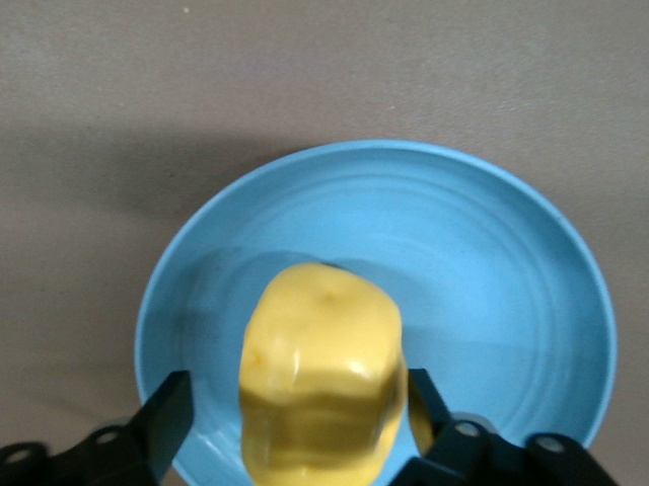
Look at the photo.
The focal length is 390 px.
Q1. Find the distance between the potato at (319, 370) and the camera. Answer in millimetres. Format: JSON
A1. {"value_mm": 138}

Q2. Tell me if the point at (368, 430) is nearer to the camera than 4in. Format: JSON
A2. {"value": false}

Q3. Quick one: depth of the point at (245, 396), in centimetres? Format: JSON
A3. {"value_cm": 14.6}

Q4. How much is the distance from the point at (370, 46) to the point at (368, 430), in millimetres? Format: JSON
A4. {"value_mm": 150}

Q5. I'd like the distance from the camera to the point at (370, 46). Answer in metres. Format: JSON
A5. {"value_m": 0.159}

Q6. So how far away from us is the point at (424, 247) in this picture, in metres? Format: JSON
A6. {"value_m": 0.171}

